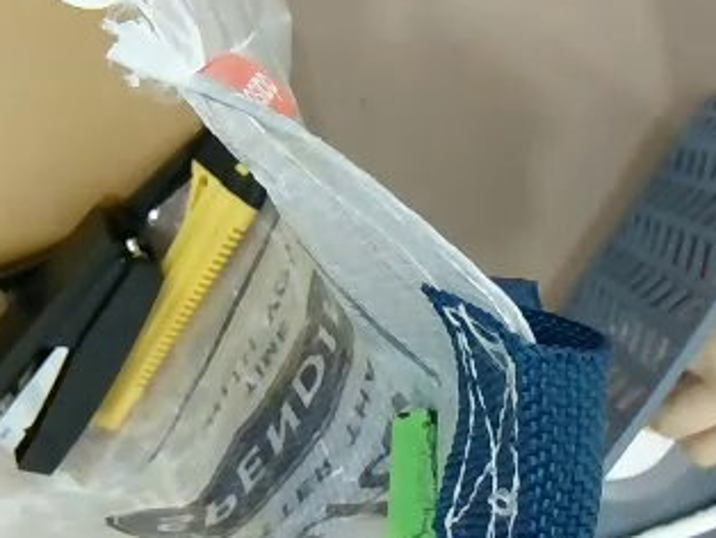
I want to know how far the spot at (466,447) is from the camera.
112 millimeters
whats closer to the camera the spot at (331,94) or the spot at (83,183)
The spot at (83,183)
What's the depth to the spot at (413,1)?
355 millimeters
